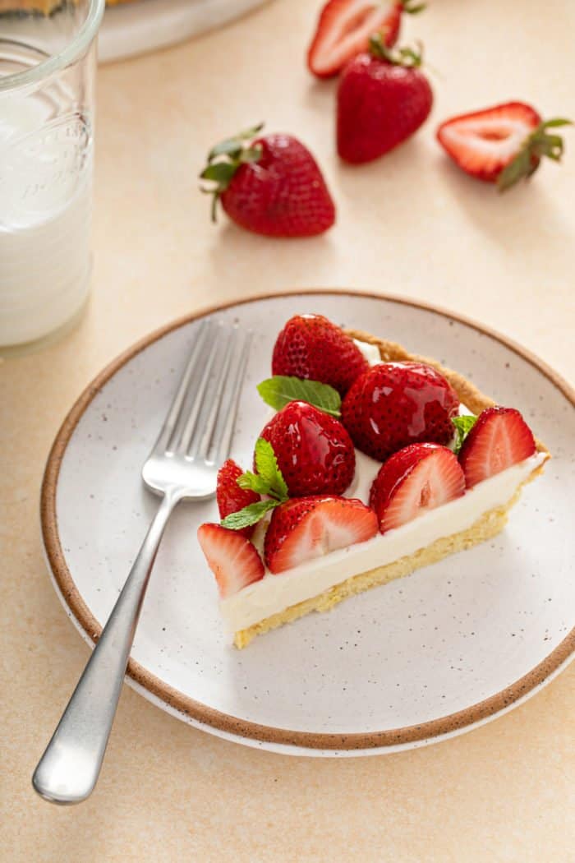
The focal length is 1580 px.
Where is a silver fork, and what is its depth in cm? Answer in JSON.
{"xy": [173, 482], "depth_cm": 48.5}
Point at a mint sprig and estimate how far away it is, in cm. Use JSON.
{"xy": [259, 486], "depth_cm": 44.9}
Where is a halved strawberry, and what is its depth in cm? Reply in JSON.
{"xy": [315, 529], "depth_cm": 44.6}
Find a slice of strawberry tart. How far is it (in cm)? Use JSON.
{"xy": [358, 476], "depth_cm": 47.0}
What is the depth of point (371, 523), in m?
0.46
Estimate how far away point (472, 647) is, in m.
0.45
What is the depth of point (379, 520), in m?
0.46
